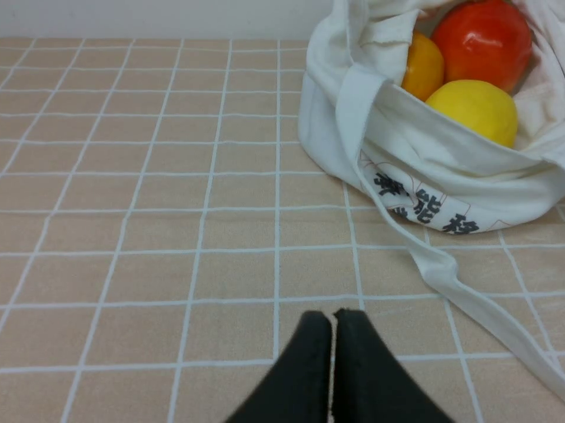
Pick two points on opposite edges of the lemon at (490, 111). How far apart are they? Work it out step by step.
Real size ≈ 5.4 cm
Endpoints: (443, 85), (517, 127)
Apparent size = √((517 - 443)² + (127 - 85)²) = 85 px
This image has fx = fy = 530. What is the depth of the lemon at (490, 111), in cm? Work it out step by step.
Distance = focal length · real size / apparent size = 530 · 5.4 / 85 = 33.7 cm
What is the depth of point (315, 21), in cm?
53.7
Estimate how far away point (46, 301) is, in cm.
28.2
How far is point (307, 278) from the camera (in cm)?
30.2
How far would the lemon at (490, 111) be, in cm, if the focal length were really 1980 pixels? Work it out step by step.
Distance = focal length · real size / apparent size = 1980 · 5.4 / 85 = 125.8 cm
